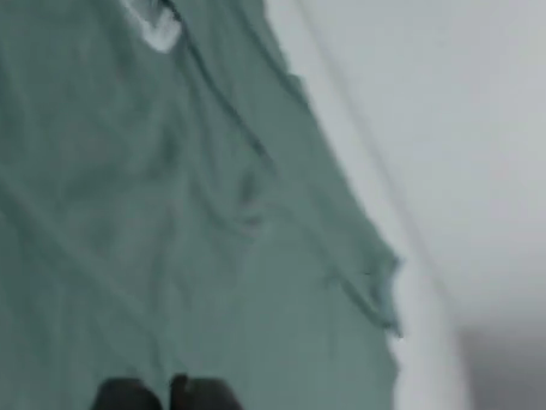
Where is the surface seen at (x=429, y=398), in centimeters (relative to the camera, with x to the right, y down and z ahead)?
(13.2, 16.5, 94.9)

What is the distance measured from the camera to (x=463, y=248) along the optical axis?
3.726 ft

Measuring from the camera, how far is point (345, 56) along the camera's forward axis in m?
0.966

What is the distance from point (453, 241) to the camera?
1.128 meters

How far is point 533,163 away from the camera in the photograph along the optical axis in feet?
3.391

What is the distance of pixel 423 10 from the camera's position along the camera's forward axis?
0.923m

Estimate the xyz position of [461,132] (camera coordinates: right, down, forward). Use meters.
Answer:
(0.171, -0.067, 1.018)

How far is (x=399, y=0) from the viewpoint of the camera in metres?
0.920

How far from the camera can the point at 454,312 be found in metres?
1.213

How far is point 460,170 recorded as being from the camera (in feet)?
3.456

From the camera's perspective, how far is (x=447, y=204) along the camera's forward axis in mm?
1089
